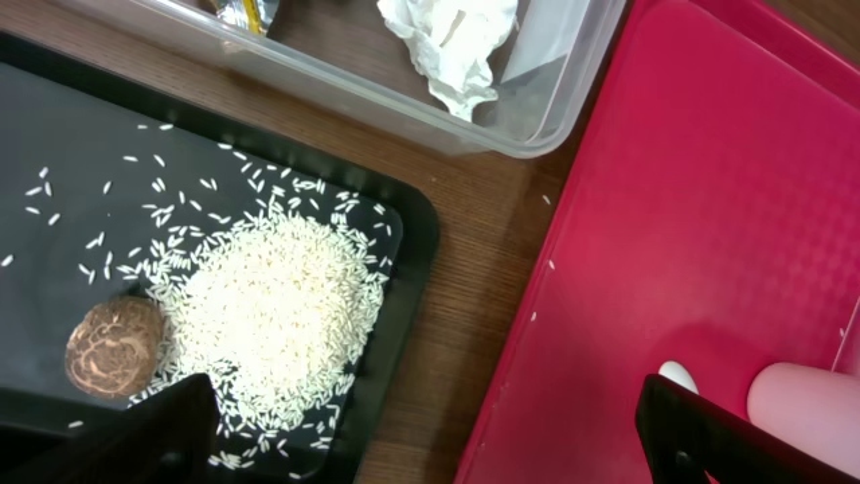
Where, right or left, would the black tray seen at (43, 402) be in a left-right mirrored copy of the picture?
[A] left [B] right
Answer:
B
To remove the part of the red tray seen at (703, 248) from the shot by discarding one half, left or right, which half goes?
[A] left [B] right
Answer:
B
